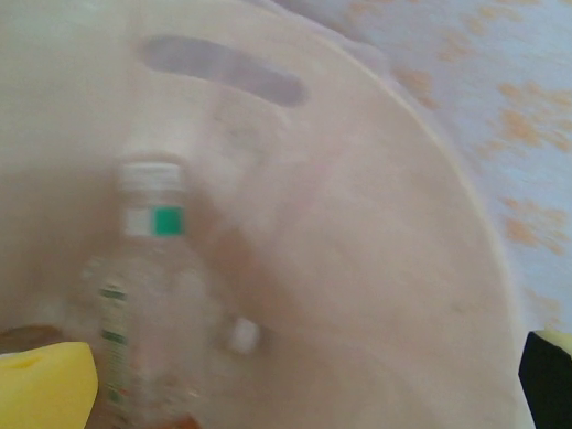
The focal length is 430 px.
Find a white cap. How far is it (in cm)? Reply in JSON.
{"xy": [138, 175], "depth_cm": 28.0}
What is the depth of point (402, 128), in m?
0.222
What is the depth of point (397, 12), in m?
0.301
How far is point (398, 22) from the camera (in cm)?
30.5
